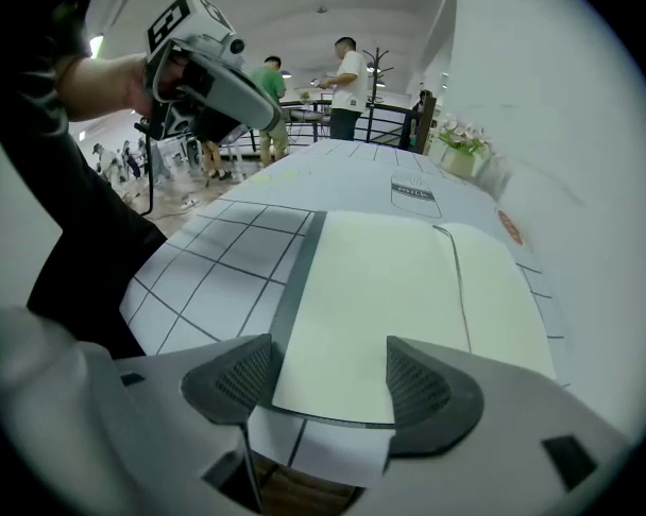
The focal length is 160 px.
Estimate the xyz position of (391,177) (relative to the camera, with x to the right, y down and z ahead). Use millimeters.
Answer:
(152, -179, 318)

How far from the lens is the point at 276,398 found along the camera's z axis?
0.278ft

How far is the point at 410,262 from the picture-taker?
158 mm

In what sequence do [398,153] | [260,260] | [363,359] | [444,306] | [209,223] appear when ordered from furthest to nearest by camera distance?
[398,153] > [209,223] > [260,260] > [444,306] > [363,359]

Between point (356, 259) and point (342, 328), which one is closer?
point (342, 328)

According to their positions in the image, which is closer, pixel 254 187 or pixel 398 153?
pixel 254 187

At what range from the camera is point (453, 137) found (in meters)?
0.316

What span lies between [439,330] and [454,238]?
0.418 feet

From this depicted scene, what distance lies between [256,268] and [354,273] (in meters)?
0.099

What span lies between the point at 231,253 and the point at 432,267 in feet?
0.748

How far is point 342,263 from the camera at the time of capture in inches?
6.33

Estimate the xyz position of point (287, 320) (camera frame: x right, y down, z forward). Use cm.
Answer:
(-2.9, 5.1, 12.4)

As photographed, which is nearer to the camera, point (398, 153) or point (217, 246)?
point (217, 246)

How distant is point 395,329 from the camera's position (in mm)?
116

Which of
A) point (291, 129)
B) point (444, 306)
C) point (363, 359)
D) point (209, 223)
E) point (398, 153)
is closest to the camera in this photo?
point (363, 359)

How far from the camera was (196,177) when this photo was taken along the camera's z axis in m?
2.434

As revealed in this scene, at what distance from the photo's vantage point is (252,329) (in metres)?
0.118

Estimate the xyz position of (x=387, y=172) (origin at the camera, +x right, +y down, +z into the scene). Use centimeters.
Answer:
(15.2, -20.4, 33.9)

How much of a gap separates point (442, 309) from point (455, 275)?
51mm

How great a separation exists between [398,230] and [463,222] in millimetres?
148

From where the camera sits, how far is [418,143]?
6.409ft

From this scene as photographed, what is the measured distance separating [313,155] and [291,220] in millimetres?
321

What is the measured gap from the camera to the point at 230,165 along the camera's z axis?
2703mm
